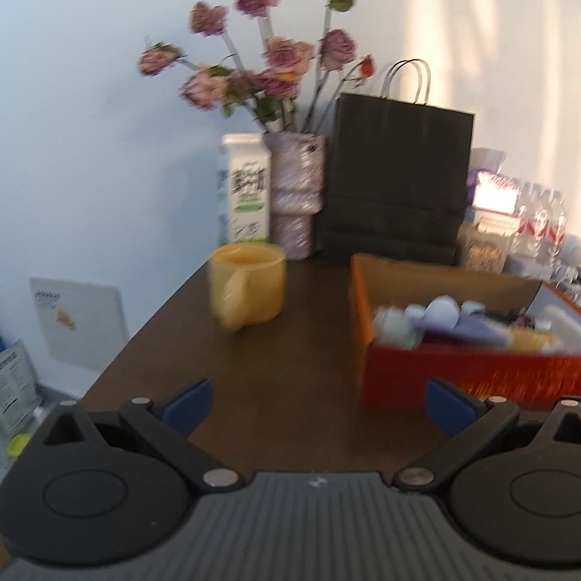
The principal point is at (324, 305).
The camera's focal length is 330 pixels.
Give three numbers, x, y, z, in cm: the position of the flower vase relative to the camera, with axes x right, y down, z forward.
[-3.7, -25.2, 54.7]

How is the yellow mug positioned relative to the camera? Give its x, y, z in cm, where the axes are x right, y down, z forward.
[-8.4, -2.9, 37.7]

